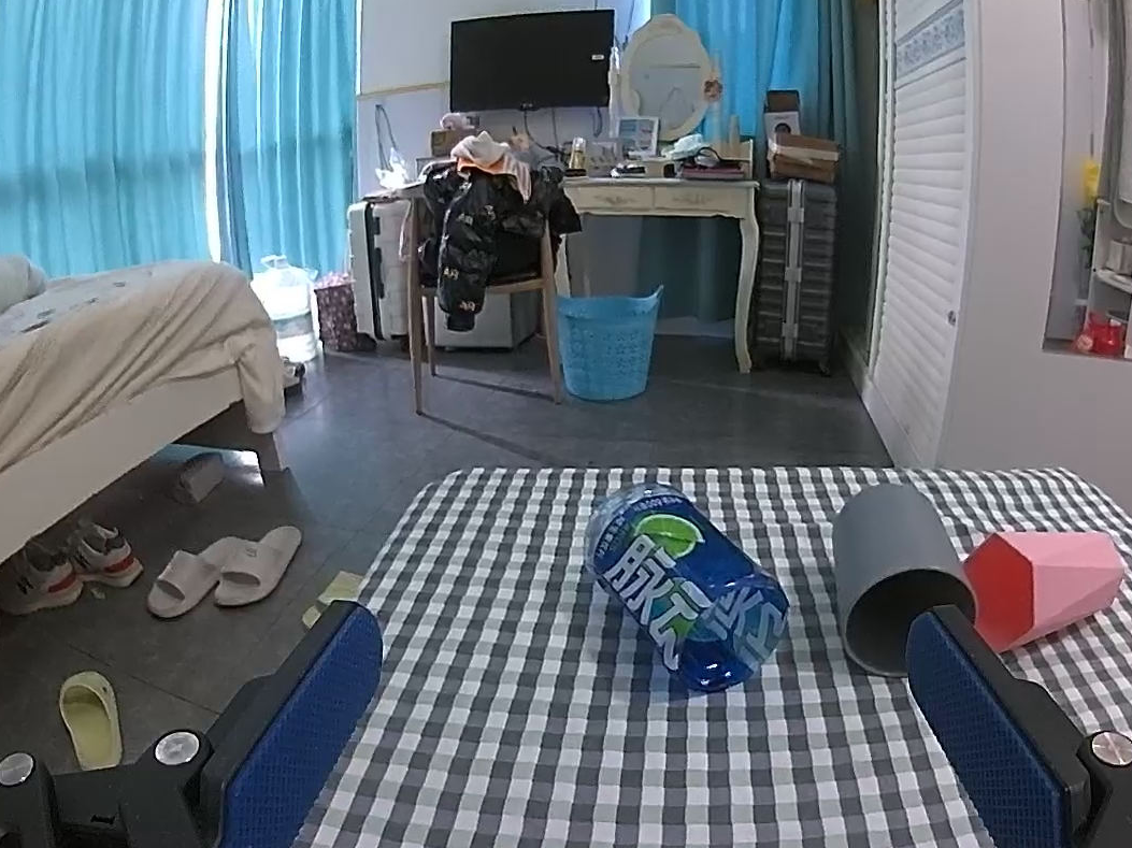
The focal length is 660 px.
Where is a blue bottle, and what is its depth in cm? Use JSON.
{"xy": [699, 597], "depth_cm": 29.2}
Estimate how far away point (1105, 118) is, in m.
0.997
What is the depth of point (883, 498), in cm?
36.2
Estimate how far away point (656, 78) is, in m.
2.432
